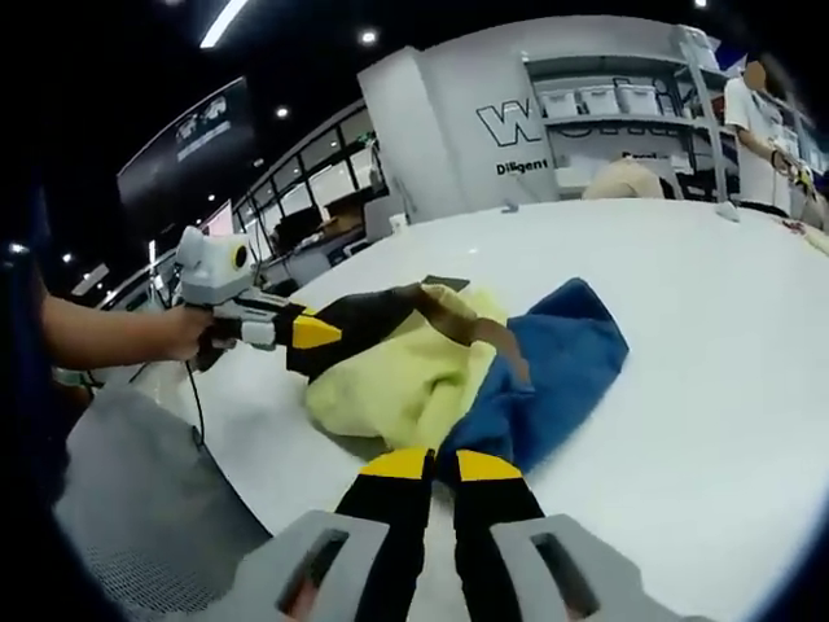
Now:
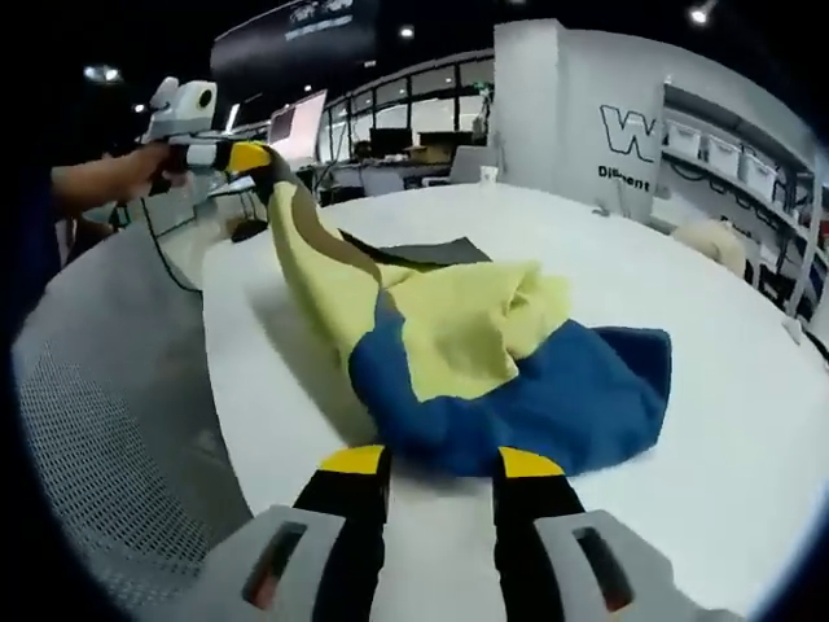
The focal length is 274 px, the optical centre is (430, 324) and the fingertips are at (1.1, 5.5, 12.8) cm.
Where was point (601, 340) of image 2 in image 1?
[537, 315]
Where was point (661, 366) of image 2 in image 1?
[591, 302]
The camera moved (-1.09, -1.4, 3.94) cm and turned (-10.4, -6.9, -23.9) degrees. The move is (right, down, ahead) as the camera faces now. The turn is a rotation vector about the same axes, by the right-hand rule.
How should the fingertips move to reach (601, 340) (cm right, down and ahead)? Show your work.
In image 1: (537, 315)
Lens distortion: too large to triangulate
Depth by eye ≈ 18.6 cm
Right of the camera ≈ 13.5 cm
Down from the camera ≈ 1.2 cm
From the fingertips = (right, down, depth) − fingertips = (13.5, 1.2, 18.6) − (1.1, 5.5, 12.8) = (12.4, -4.3, 5.8) cm
If I closed now, would that point be between the fingertips? no
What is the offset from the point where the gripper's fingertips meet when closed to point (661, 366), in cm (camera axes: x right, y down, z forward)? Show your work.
In image 1: (591, 302)
Lens distortion: too large to triangulate
Depth by eye ≈ 16.2 cm
Right of the camera ≈ 18.7 cm
Down from the camera ≈ 3.4 cm
From the fingertips = (right, down, depth) − fingertips = (18.7, 3.4, 16.2) − (1.1, 5.5, 12.8) = (17.6, -2.1, 3.4) cm
If I closed now, would that point be between the fingertips? no
